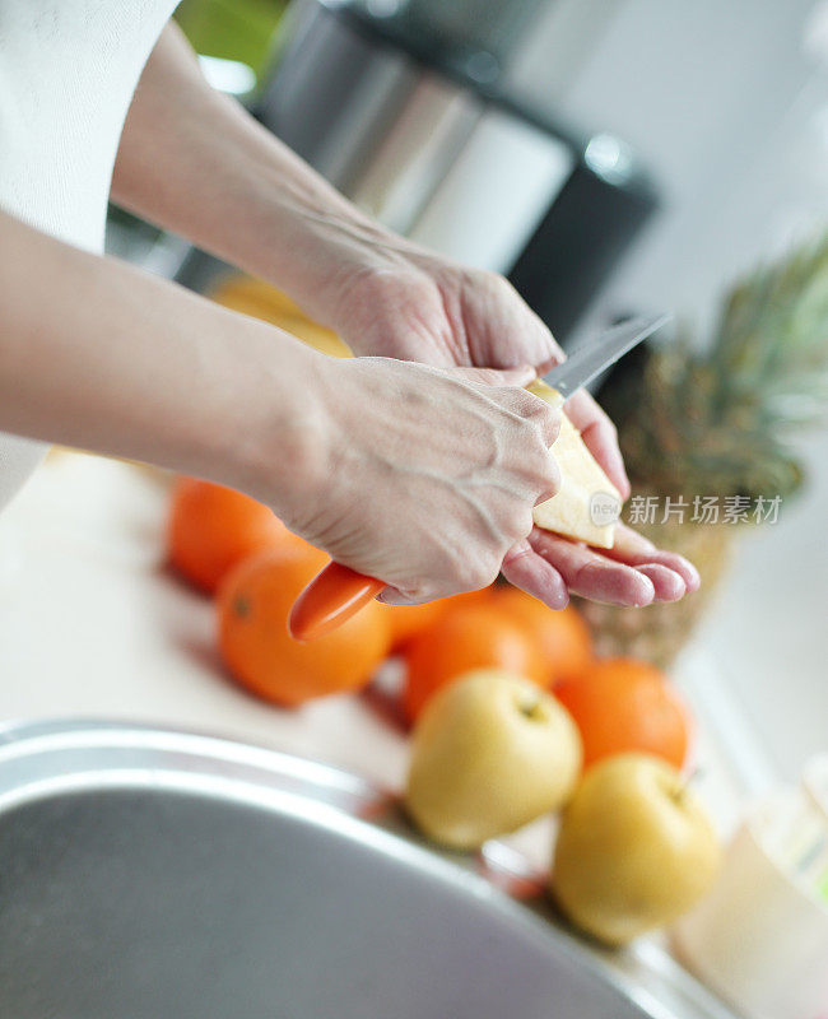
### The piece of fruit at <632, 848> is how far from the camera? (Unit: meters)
I'd estimate 0.723 meters.

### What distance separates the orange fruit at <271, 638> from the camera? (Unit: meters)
Approximately 0.792 meters.

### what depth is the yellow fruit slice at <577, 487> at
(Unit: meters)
I'd estimate 0.598 meters.

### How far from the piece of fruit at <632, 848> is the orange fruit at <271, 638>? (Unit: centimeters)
Estimated: 19.4 centimeters.

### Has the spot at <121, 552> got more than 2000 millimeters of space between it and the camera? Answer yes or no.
no

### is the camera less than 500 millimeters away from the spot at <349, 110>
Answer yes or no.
no

